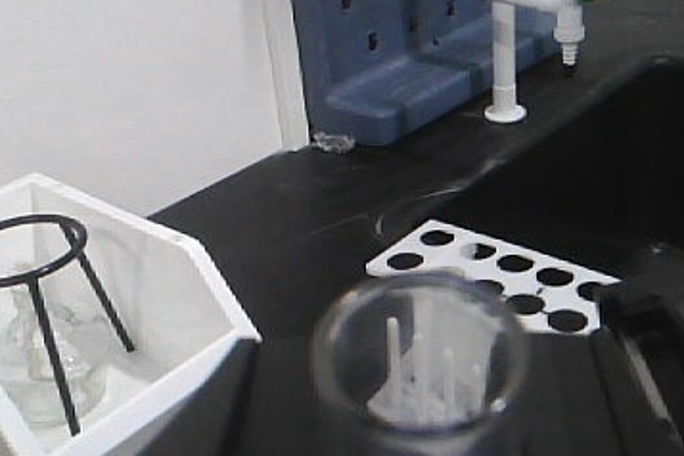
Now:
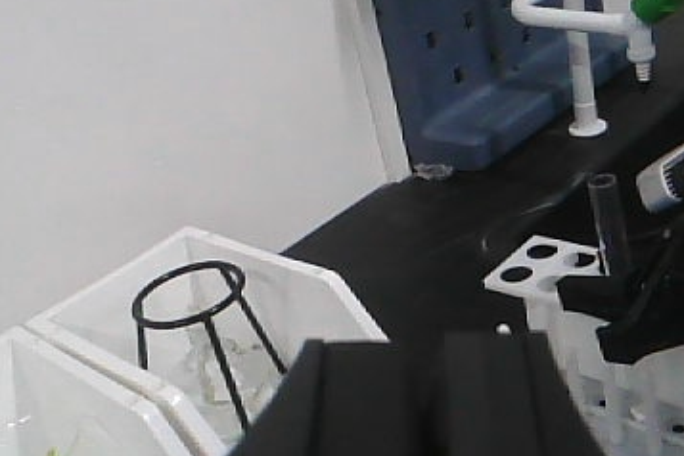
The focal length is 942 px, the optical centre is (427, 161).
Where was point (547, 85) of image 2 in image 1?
[467, 63]
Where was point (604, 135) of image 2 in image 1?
[521, 122]
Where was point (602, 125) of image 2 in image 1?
[520, 112]
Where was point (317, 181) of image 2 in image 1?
[201, 139]
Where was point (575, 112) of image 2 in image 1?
[494, 94]
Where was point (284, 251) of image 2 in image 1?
[152, 214]
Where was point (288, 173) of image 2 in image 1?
[169, 126]
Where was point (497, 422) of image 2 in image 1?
on the gripper
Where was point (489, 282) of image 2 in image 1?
[373, 267]
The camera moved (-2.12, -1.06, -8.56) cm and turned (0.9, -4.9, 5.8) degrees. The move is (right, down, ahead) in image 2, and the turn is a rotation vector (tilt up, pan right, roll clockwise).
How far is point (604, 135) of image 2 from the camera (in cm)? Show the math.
Same point in image 1: (521, 122)
Lens distortion: small
Without the rotation = (521, 122) rotated by (-0.9, 4.9, -5.8) degrees = (599, 123)
Shift in y = 123 - 135 = -12 px
Pixels from centre = 123 - 161 = -38 px
Depth = (focal length * move down - pixels from centre * move ahead) / shift = (942 * (-1.06) - (-38) * (-8.56)) / (-12) = (-998.52 - 325.28) / (-12) = -1323.8 / (-12) = 110.3 cm
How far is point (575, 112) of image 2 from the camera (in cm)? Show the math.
Same point in image 1: (494, 94)
Lens distortion: small
Without the rotation = (494, 94) rotated by (-0.9, 4.9, -5.8) degrees = (569, 98)
Shift in y = 98 - 112 = -14 px
Pixels from centre = 98 - 161 = -63 px
Depth = (focal length * move down - pixels from centre * move ahead) / shift = (942 * (-1.06) - (-63) * (-8.56)) / (-14) = (-998.52 - 539.28) / (-14) = -1537.8 / (-14) = 109.8 cm
